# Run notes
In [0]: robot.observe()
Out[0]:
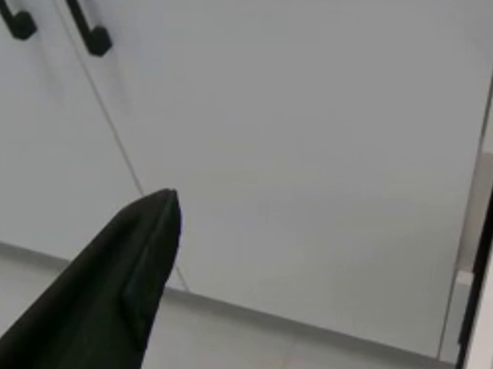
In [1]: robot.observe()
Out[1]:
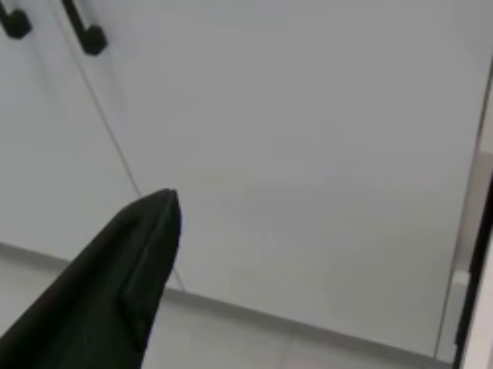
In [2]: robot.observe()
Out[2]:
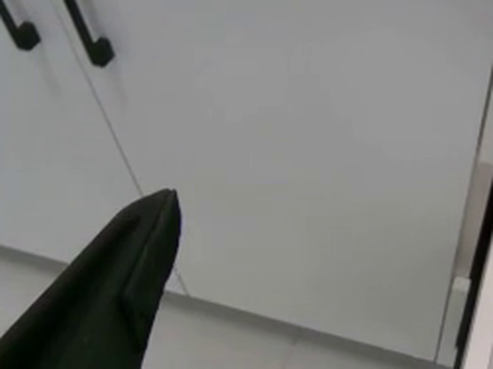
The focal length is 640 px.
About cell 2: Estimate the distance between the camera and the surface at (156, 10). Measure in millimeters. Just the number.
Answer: 561
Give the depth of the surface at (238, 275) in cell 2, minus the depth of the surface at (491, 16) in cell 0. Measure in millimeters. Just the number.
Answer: 453
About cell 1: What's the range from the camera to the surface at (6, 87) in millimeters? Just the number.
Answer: 738
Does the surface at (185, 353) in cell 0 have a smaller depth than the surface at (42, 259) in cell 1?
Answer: yes
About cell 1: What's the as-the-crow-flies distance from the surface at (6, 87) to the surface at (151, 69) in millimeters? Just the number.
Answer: 202
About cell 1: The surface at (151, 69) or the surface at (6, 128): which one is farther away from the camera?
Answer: surface at (6, 128)
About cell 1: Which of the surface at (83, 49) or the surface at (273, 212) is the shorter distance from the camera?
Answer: surface at (83, 49)
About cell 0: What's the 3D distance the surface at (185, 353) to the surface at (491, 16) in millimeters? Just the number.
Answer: 767
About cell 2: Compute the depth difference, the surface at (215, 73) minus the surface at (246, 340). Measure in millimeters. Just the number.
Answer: -456
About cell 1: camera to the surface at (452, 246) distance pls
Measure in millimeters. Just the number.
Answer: 626
